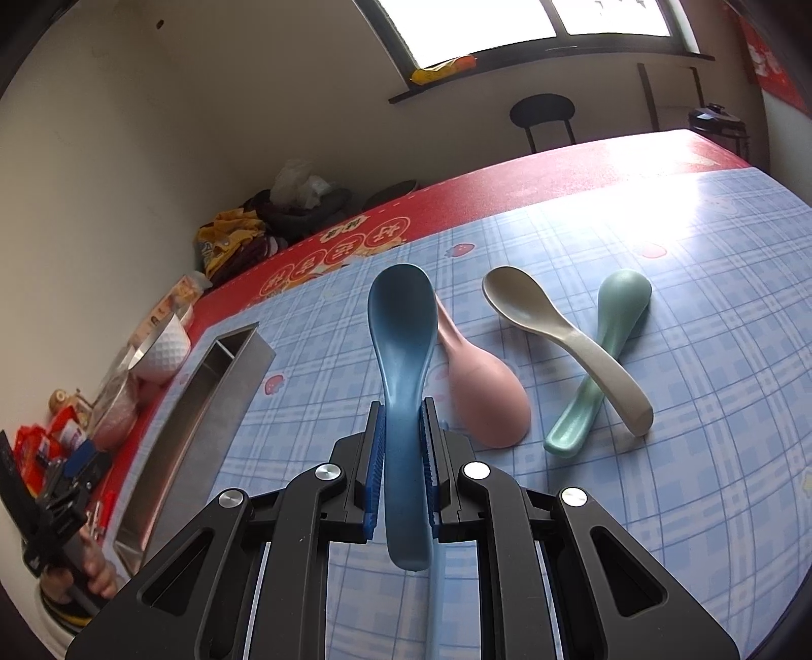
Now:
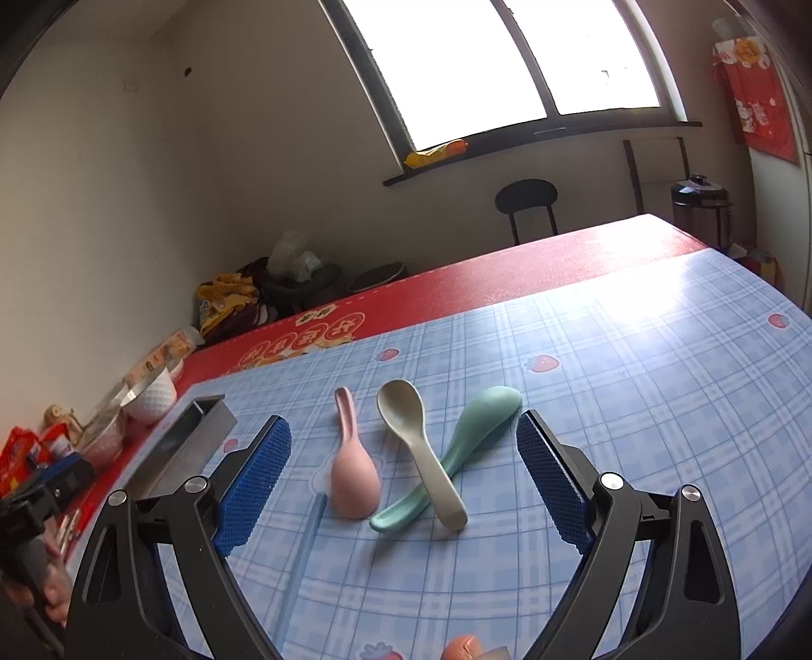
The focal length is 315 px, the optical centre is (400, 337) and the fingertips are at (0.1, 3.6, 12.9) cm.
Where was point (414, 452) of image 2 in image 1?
[572, 346]
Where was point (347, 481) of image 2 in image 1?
[484, 398]
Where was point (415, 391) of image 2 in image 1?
[531, 278]
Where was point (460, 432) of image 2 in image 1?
[610, 318]
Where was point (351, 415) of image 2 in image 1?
[447, 317]
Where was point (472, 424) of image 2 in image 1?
[621, 308]
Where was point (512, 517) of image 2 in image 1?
[692, 409]
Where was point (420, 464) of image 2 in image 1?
[586, 359]
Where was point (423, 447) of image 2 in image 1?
[578, 338]
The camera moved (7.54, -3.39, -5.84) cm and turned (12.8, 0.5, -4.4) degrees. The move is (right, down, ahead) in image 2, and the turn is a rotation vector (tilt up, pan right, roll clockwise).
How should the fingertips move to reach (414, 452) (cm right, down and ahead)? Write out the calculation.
Match in image 1: (572, 346)
Lens distortion: too large to triangulate
Depth ~ 19.8 cm
Right of the camera ~ 1.0 cm
Down from the camera ~ 7.6 cm
From the fingertips = (right, down, depth) - fingertips = (1.0, 7.6, 19.8) - (0.1, 3.6, 12.9) = (0.9, 4.0, 6.9) cm
Between the fingers? no
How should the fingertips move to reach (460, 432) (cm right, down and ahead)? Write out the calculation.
Match in image 1: (610, 318)
Lens distortion: too large to triangulate
Depth ~ 20.7 cm
Right of the camera ~ 4.1 cm
Down from the camera ~ 6.6 cm
From the fingertips = (right, down, depth) - fingertips = (4.1, 6.6, 20.7) - (0.1, 3.6, 12.9) = (4.0, 3.0, 7.8) cm
Between the fingers? no
